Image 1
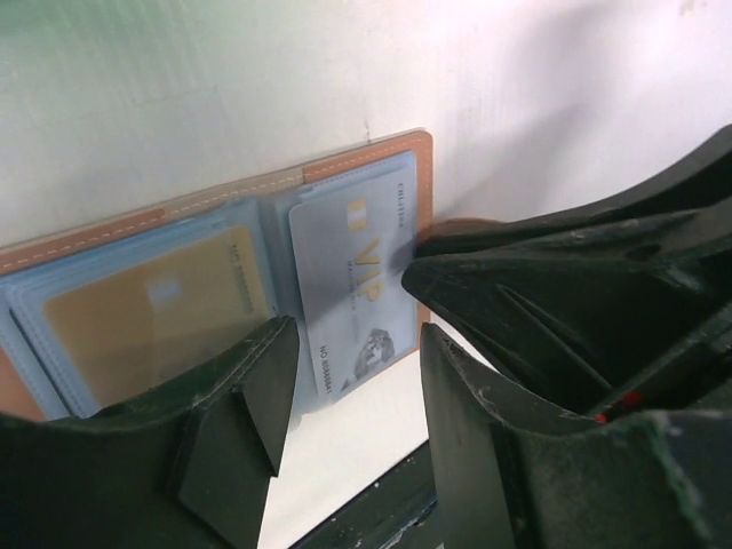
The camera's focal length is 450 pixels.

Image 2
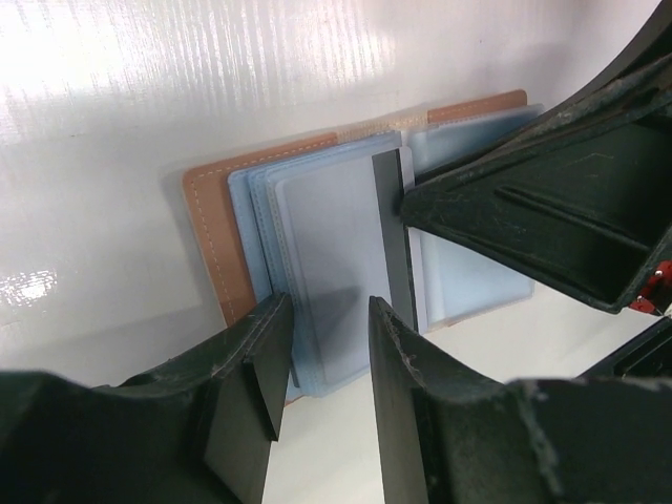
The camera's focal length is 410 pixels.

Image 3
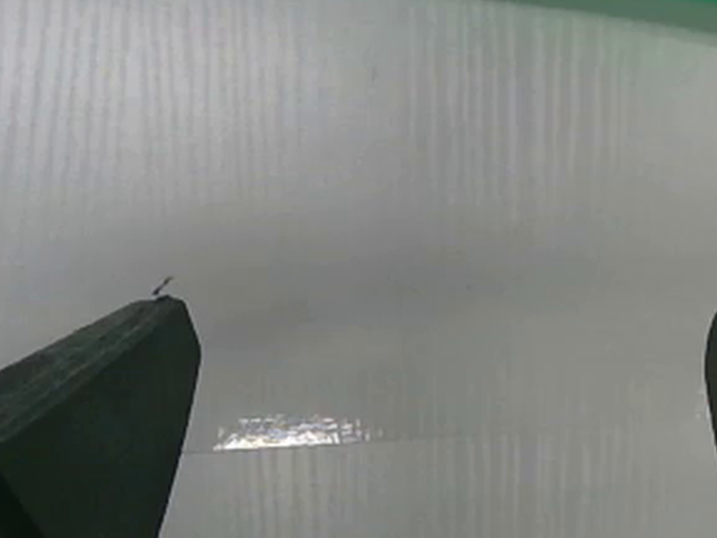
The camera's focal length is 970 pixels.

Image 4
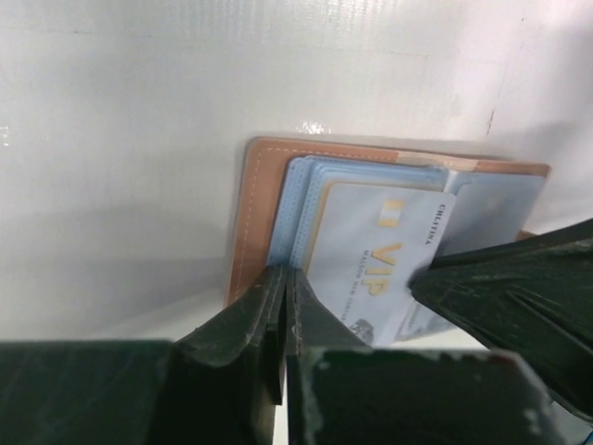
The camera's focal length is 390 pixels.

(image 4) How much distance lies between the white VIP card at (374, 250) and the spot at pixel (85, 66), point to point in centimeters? 11.6
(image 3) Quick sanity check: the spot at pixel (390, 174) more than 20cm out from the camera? yes
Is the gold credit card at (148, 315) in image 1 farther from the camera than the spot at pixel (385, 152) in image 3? no
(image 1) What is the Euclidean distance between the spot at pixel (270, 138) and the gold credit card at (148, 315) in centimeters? 6.2
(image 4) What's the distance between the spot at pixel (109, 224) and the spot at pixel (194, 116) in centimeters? 4.2
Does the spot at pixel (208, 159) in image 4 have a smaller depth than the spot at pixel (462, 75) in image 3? yes
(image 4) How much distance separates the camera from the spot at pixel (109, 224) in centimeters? 11.9
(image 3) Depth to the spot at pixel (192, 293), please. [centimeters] 25.1
